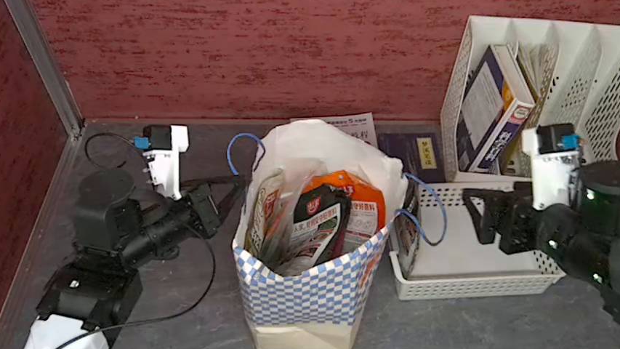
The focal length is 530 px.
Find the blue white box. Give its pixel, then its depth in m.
(498, 100), 0.986 m
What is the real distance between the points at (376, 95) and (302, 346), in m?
0.604
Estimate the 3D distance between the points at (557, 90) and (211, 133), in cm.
78.4
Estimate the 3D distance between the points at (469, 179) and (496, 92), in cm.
18.3
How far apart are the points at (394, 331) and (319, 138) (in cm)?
36.2
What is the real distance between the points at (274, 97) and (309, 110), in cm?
9.6
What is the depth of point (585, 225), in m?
0.491
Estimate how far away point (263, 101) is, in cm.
122.7
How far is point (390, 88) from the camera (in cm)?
119.8
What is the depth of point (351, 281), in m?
0.729
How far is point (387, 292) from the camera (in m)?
0.963
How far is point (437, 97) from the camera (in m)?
1.212
